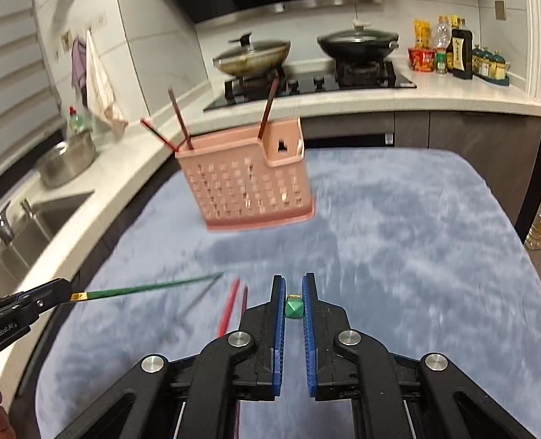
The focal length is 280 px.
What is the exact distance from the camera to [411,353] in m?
0.225

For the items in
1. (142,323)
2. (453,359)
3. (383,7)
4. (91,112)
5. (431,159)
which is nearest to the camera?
(453,359)

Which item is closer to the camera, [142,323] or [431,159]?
[142,323]

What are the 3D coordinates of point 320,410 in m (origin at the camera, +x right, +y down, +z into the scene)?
(0.042, 0.176, 0.211)

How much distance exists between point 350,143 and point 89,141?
0.895 metres

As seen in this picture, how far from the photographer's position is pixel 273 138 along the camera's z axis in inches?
16.24

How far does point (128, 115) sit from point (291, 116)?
603mm

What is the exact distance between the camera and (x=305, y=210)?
0.428 metres

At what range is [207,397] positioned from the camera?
5.3 centimetres

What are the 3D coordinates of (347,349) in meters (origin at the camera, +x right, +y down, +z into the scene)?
(0.021, 0.036, 0.069)

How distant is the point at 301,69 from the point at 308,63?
0.047 m

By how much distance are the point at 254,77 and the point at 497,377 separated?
1.158 meters

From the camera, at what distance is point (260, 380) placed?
6.4cm

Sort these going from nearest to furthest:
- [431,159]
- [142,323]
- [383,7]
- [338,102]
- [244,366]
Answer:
[244,366] → [142,323] → [431,159] → [338,102] → [383,7]

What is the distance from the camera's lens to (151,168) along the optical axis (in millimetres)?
707

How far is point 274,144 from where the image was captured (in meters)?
0.419

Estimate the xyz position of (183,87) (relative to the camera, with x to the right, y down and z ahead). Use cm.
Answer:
(-39.6, -57.6, 109.8)

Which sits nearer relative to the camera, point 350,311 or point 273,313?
point 273,313

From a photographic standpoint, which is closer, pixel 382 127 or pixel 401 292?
pixel 401 292

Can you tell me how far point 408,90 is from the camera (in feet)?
2.460

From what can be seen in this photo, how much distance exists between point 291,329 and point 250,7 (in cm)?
129.0

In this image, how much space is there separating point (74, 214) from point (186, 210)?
306 millimetres

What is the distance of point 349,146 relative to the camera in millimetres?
851
